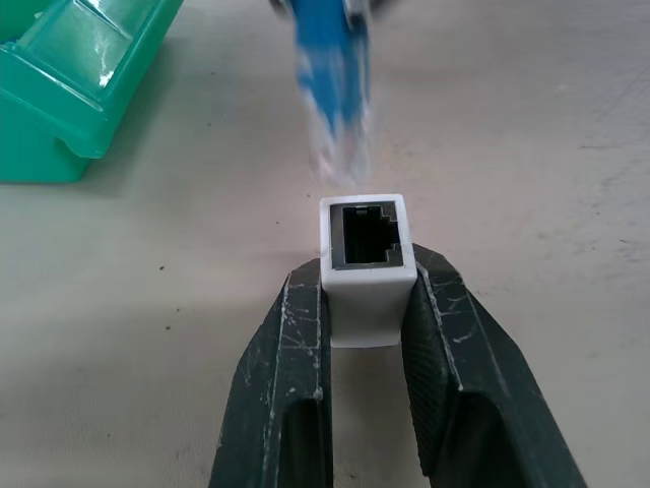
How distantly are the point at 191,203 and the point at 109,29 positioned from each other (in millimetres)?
62

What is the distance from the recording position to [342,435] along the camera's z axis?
79 millimetres

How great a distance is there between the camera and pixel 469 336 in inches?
2.56

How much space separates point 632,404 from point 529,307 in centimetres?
2.8

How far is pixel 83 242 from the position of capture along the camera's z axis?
0.396ft

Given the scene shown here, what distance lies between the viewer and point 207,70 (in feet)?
0.540

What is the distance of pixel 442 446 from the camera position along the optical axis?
2.53 inches

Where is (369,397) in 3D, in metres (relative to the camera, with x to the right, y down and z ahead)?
(0.009, 0.031, 0.082)

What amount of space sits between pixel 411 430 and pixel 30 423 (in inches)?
3.41

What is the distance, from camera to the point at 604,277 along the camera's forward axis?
10.6cm

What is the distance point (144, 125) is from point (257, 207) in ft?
0.204

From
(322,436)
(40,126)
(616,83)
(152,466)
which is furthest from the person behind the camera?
(616,83)

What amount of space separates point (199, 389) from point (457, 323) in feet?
0.199

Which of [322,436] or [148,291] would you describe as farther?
[148,291]

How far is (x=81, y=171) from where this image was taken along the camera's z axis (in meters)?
0.132

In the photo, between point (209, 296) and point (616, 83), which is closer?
point (209, 296)

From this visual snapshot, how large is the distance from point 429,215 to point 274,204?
0.151 ft

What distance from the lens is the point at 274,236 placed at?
0.378 feet

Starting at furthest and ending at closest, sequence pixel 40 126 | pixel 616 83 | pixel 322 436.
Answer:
pixel 616 83, pixel 40 126, pixel 322 436

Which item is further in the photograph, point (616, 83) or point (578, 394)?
point (616, 83)

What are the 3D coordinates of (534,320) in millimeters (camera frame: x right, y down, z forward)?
(51, 19, 97)

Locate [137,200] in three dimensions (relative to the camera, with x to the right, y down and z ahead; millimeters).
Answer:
(-60, -14, 128)

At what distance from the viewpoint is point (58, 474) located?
8.6 centimetres
